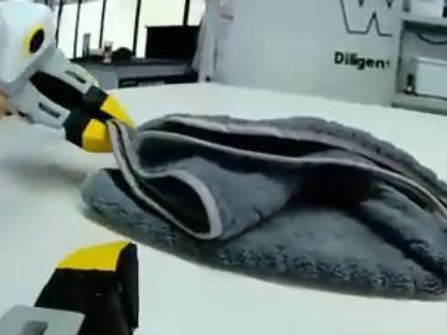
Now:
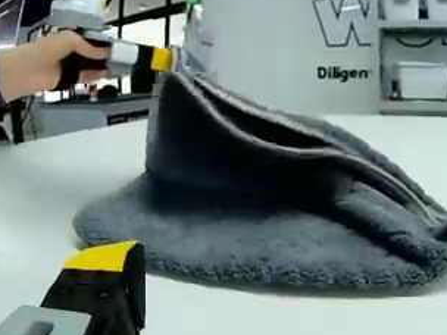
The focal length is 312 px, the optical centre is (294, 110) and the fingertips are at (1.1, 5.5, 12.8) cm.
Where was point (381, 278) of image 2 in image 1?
[399, 282]
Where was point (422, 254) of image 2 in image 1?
[439, 266]
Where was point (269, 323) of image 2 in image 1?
[280, 315]
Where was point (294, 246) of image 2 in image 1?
[312, 236]
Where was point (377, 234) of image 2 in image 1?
[395, 239]
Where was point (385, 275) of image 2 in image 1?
[404, 279]
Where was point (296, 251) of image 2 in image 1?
[313, 242]
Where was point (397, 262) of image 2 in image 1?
[415, 266]
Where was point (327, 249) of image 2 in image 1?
[345, 243]
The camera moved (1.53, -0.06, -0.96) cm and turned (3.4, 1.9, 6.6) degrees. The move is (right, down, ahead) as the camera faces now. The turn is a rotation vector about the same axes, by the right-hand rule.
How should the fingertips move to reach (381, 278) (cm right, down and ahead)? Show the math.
Same point in image 1: (399, 282)
Lens distortion: too large to triangulate
Depth by eye ≈ 16.6 cm
Right of the camera ≈ 5.3 cm
Down from the camera ≈ 10.3 cm
From the fingertips = (right, down, depth) − fingertips = (5.3, 10.3, 16.6) − (1.1, 5.5, 12.8) = (4.2, 4.8, 3.8) cm
Is that point where the fingertips would close? no
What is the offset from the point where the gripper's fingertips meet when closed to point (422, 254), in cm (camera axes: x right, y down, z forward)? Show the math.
Same point in image 1: (439, 266)
Lens distortion: too large to triangulate
Depth by eye ≈ 17.0 cm
Right of the camera ≈ 8.1 cm
Down from the camera ≈ 9.1 cm
From the fingertips = (right, down, depth) − fingertips = (8.1, 9.1, 17.0) − (1.1, 5.5, 12.8) = (7.0, 3.6, 4.2) cm
Is that point where the fingertips would close? no
